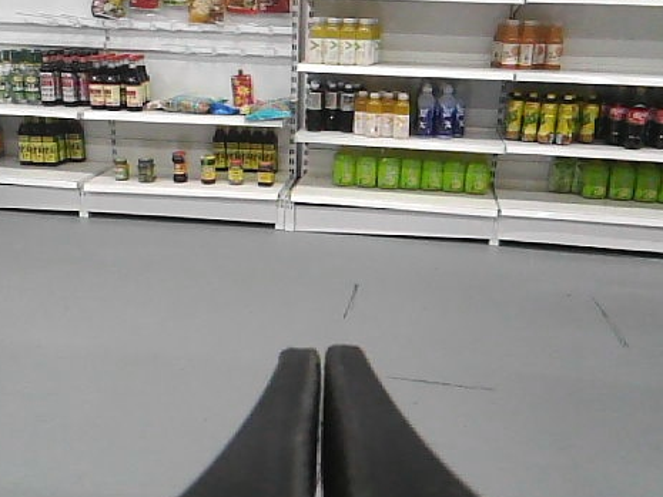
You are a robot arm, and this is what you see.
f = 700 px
Query: What distance separates the surface at 315,147 from the surface at 127,405? Tell me briefly.
Result: Somewhere around 1.80m.
Query: Where along the depth axis is the surface at 144,43, counting from the camera? Answer in a sentence.
Result: It's about 3.23m away.
Query: What is the true 3D distance from the surface at 14,103 to the surface at 104,113? Tell me briefly.
Result: About 0.46m apart.
Query: Could you check if the surface at 14,103 is closer to the camera than 2m?
Result: No.
Query: From the camera, how far is the surface at 452,322? Tell me briefly.
Result: Around 2.28m.
Query: Please tell me the depth of the surface at 315,147 as seen from the camera. Answer in a sentence.
Result: It's 3.29m away.
Query: Which one is farther, camera-wise: the surface at 104,113 or the surface at 127,405? Tell me briefly.
Result: Farther: the surface at 104,113
Query: What is the depth value of the surface at 508,26? Tell me briefly.
Result: Looks like 2.87m.
